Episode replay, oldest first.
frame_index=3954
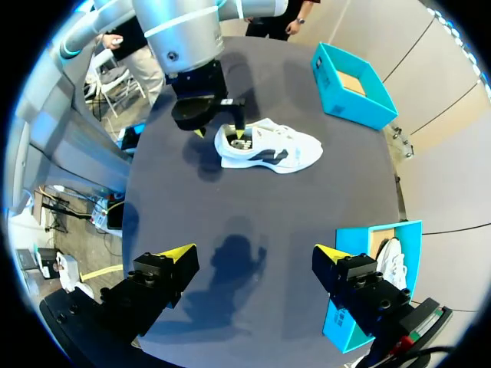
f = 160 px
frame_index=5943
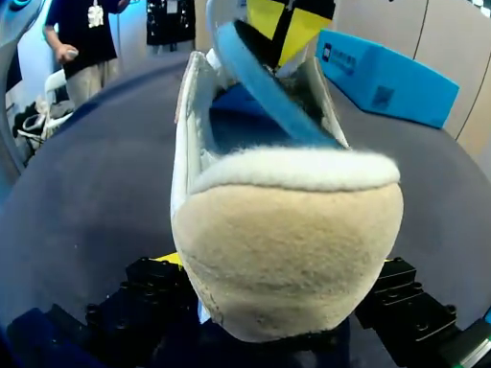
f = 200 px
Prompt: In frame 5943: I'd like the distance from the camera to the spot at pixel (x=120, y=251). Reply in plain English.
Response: It's roughly 13.5 cm from the lens.

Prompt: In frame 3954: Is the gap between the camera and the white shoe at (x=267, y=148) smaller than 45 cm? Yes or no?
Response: yes

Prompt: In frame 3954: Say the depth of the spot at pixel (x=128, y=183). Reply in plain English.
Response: 39.2 cm.

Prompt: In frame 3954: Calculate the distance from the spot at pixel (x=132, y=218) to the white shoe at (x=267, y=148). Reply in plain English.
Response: approx 43.5 cm

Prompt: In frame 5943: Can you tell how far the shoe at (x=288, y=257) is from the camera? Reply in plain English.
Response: About 4.4 cm from the camera.

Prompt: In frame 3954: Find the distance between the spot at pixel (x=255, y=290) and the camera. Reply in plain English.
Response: The camera is 36.5 cm from the spot at pixel (x=255, y=290).

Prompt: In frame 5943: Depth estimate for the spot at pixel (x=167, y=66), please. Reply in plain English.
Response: 51.4 cm or so.

